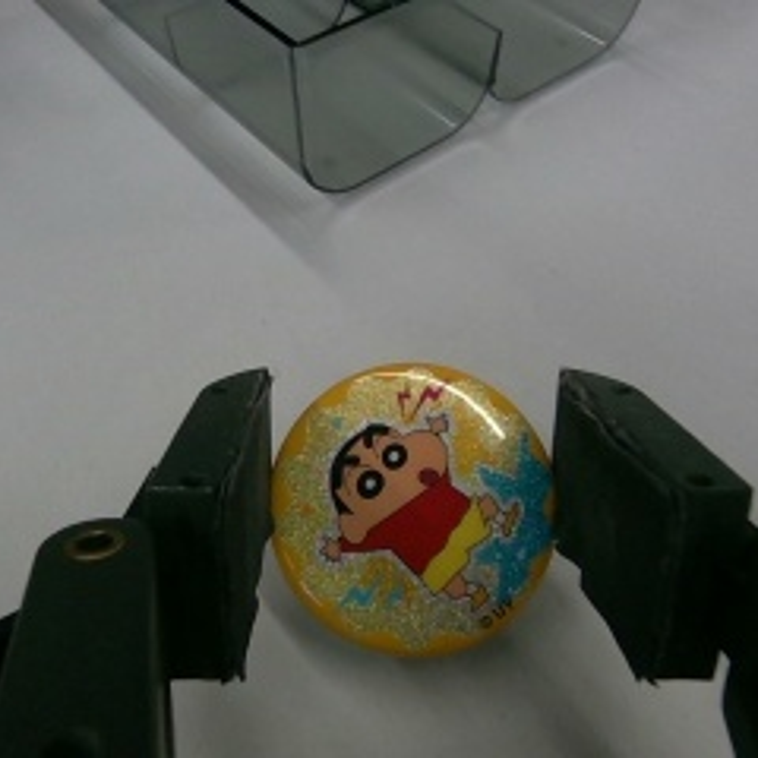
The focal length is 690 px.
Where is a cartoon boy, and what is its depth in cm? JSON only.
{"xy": [405, 513], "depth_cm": 8.6}
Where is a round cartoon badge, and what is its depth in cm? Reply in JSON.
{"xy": [412, 465], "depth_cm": 8.8}
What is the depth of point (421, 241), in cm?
16.5
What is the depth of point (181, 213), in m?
0.17
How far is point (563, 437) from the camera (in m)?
0.09
